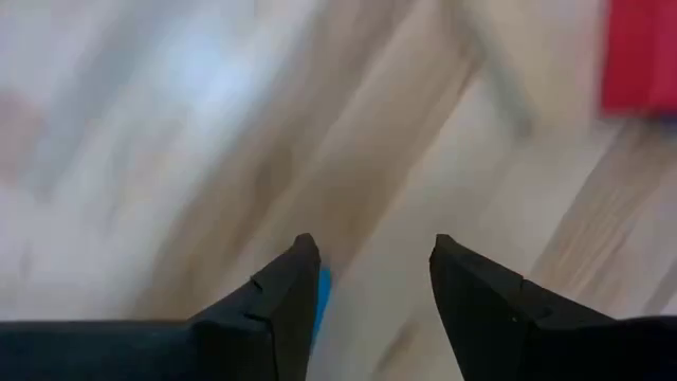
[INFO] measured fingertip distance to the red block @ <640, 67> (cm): 16.3
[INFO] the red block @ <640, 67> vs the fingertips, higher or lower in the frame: higher
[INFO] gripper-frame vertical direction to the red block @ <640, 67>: up
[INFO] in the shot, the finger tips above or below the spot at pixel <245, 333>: above
